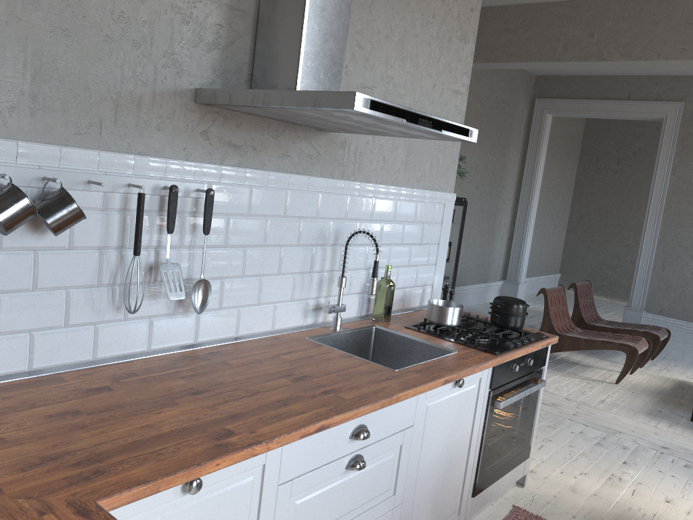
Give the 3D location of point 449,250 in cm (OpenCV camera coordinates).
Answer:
(81, -10, 635)

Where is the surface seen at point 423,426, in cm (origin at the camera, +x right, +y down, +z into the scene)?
(19, 62, 222)

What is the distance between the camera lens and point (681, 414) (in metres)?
4.81

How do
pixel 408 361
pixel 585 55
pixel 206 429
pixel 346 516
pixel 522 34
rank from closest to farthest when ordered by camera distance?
pixel 206 429
pixel 346 516
pixel 408 361
pixel 585 55
pixel 522 34

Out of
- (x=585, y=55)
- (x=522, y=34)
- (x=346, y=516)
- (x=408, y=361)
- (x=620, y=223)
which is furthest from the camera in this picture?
(x=620, y=223)

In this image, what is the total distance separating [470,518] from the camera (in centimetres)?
284

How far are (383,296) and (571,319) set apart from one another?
4.20 m

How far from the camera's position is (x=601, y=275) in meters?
10.4

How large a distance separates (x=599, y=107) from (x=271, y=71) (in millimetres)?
6972

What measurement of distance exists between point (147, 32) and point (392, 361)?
5.56 feet

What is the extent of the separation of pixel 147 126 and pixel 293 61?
54 cm

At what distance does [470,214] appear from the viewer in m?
7.86

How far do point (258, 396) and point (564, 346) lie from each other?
4.48 metres

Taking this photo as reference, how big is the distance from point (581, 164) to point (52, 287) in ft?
33.2

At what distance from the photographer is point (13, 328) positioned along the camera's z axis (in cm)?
169

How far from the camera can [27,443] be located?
4.41 ft

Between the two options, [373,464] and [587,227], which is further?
[587,227]

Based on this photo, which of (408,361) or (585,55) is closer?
(408,361)

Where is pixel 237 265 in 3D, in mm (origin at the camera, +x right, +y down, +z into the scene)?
(-515, 22, 2283)

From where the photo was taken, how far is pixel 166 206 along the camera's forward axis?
200cm

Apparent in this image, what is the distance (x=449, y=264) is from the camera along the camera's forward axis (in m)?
6.41

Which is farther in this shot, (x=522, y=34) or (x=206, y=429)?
(x=522, y=34)

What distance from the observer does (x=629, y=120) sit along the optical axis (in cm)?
1007
